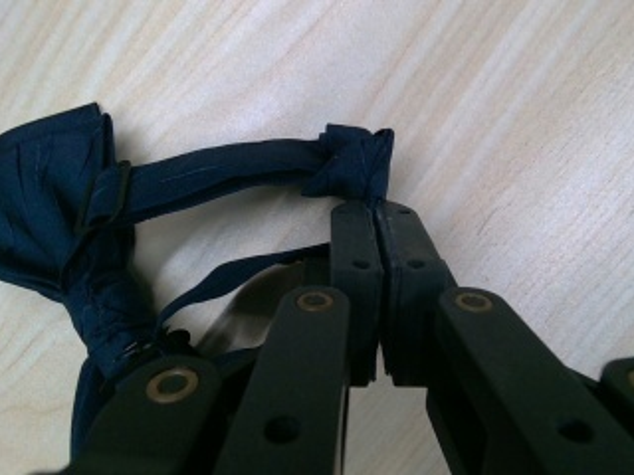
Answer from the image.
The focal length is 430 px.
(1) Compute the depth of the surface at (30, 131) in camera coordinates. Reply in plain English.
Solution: From the lens, the surface at (30, 131) is about 12 cm away.
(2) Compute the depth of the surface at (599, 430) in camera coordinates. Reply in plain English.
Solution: From the lens, the surface at (599, 430) is about 5 cm away.
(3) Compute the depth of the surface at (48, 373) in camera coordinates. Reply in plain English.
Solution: From the lens, the surface at (48, 373) is about 13 cm away.
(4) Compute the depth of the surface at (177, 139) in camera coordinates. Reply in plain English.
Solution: From the lens, the surface at (177, 139) is about 13 cm away.
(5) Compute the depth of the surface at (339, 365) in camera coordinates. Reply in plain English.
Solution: From the lens, the surface at (339, 365) is about 6 cm away.
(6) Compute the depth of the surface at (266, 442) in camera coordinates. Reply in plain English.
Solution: From the lens, the surface at (266, 442) is about 5 cm away.
